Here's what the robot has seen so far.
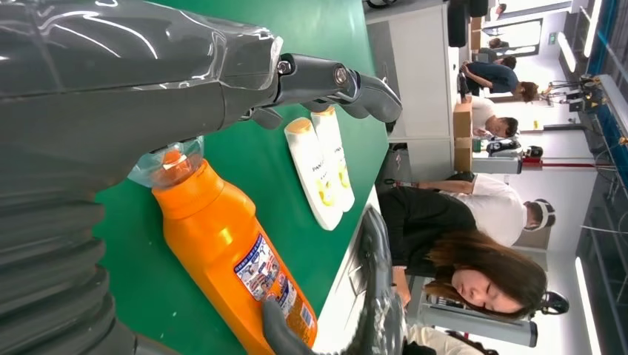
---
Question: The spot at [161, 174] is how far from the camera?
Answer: approximately 219mm

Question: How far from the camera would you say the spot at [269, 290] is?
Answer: approximately 290mm

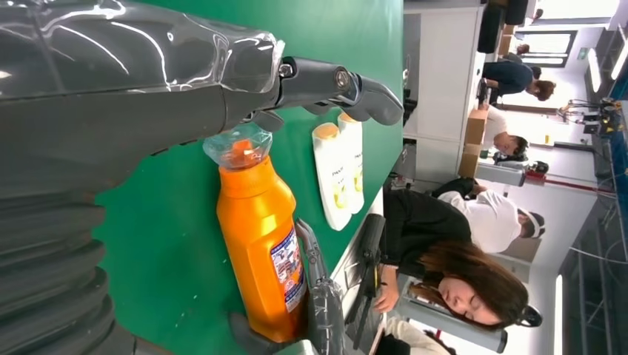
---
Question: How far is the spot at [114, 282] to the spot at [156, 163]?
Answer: approximately 92mm

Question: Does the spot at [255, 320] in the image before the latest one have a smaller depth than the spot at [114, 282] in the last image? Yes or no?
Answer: no

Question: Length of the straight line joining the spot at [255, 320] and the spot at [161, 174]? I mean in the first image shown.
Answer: approximately 150mm

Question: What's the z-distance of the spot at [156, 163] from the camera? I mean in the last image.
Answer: approximately 245mm

